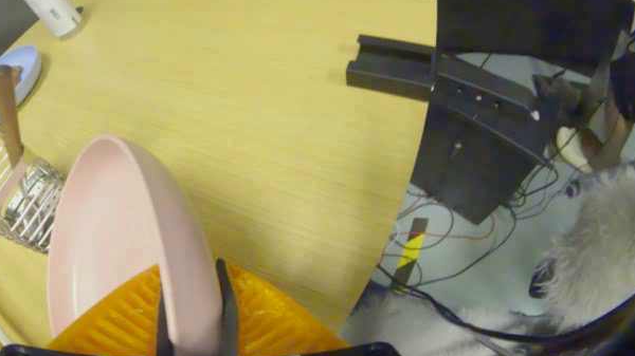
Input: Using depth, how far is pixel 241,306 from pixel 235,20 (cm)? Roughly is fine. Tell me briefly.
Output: They're about 41 centimeters apart.
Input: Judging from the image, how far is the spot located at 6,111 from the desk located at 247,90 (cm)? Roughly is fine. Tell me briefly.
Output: Somewhere around 23 centimeters.
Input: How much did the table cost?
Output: Can't tell from the photo.
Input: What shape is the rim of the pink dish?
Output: The rim of the pink dish is rounded.
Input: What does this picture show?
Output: Orange ribbed gripper fingers hold a pink dish over a light wooden table, with a wire item to the left and cables on the floor to the right.
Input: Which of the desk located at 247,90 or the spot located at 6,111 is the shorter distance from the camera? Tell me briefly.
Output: The spot located at 6,111, it seems.
